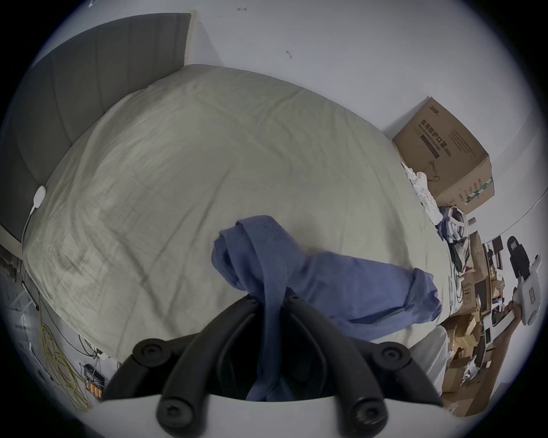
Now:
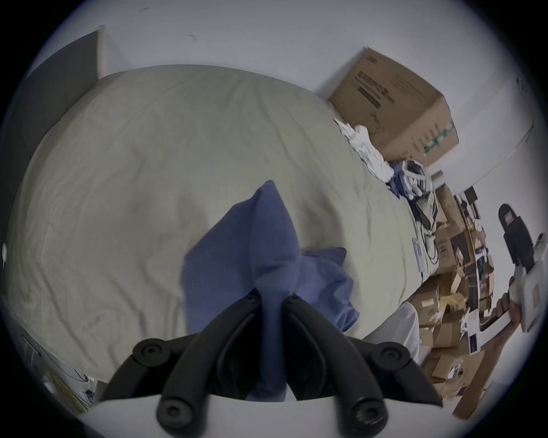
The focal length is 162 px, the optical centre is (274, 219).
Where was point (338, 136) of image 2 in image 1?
[405, 179]
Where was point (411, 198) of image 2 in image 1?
[451, 241]
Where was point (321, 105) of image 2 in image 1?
[390, 146]
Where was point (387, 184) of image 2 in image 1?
[436, 227]
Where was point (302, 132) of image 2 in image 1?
[387, 173]
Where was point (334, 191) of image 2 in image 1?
[409, 227]
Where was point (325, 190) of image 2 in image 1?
[405, 226]
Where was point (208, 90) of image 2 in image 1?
[314, 113]
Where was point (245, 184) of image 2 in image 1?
[366, 211]
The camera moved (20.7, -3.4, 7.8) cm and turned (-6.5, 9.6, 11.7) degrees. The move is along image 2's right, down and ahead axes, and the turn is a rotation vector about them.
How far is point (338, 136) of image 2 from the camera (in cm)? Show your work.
In image 1: (405, 179)
Lens distortion: too large to triangulate
Depth ≈ 58.5 cm
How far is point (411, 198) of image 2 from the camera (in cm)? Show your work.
In image 1: (451, 241)
Lens distortion: too large to triangulate
Depth ≈ 63.5 cm
